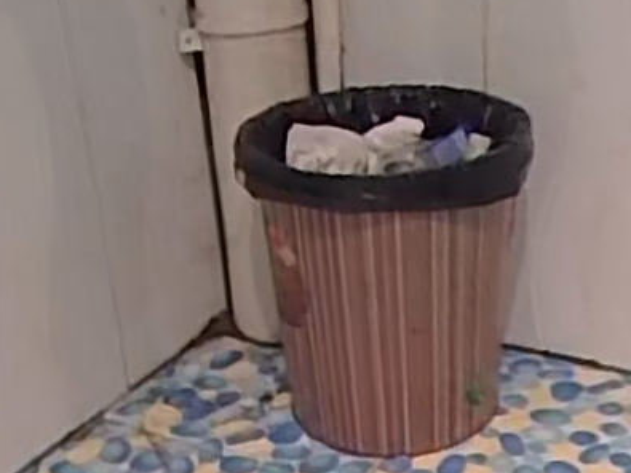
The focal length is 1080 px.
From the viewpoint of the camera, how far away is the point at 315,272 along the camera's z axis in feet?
3.040

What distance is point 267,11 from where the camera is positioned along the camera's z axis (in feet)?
3.623

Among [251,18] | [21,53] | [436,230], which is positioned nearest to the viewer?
[436,230]

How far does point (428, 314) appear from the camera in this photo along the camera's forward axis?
934 mm

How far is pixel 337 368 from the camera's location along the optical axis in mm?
971

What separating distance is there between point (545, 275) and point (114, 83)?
1.571ft

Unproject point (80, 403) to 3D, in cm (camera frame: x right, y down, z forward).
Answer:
(-23.6, 16.8, 108.7)

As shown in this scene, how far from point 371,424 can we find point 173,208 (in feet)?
1.131

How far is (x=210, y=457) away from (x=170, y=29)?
438 millimetres

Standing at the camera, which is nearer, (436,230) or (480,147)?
(436,230)

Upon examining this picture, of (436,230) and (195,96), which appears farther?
(195,96)

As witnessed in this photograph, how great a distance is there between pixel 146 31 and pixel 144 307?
29.2 cm

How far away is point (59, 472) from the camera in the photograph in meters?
1.010

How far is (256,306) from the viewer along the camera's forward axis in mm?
1210

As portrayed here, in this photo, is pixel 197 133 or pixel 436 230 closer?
pixel 436 230

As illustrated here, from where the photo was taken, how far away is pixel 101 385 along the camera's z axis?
3.636 ft

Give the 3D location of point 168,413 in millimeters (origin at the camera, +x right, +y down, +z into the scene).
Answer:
(-148, 178, 1090)

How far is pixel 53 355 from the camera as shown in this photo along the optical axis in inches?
41.87

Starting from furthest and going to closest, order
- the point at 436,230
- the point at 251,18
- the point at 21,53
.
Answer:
1. the point at 251,18
2. the point at 21,53
3. the point at 436,230

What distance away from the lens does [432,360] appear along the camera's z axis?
960mm

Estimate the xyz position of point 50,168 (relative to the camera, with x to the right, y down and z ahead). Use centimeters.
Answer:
(-25.3, -6.5, 103.6)

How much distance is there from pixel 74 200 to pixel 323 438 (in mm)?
336

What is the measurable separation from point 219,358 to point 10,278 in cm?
27.3
